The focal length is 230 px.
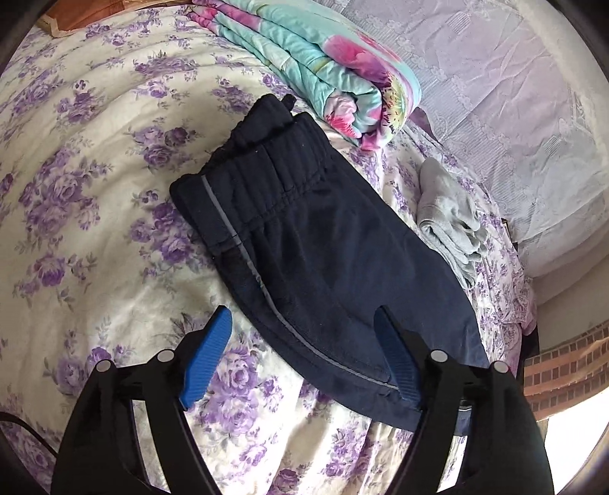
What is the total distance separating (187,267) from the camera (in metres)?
0.125

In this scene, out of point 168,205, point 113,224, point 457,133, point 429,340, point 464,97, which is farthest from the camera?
point 457,133

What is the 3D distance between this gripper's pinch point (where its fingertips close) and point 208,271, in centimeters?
6.0

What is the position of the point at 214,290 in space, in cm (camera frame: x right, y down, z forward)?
(-5.1, 2.4, 12.8)

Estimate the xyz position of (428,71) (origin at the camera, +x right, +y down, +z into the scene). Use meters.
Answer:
(0.345, -0.492, 0.432)

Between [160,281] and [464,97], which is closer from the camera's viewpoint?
[160,281]

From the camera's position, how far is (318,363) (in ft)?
0.447

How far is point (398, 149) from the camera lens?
1.401 ft

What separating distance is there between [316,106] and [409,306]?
0.888 feet

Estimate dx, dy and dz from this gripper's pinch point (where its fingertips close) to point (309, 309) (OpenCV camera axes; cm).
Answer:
(0.4, 0.0, 0.5)

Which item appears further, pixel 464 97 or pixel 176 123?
pixel 464 97

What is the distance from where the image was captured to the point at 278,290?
0.411ft

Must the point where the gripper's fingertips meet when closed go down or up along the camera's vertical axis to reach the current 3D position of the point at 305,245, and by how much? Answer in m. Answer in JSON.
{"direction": "up", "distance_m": 0.038}

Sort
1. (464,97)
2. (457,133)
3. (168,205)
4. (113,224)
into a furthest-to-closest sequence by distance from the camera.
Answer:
(457,133), (464,97), (168,205), (113,224)

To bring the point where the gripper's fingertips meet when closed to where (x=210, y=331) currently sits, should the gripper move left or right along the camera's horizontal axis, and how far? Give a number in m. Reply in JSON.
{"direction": "left", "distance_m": 0.036}

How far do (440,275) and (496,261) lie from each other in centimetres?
50.4

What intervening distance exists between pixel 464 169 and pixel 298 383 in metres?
0.697

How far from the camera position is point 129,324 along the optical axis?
0.306ft

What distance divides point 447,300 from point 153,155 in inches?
14.61

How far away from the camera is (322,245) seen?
163 mm

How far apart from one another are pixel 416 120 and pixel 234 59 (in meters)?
0.560

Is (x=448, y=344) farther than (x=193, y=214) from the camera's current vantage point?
Yes

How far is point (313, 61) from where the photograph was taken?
0.239 metres

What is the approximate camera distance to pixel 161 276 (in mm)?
114

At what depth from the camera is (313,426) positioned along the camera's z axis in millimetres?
142

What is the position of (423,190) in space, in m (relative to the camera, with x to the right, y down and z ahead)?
(0.226, -0.112, 0.389)

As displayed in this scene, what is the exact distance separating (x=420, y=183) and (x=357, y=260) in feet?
1.088
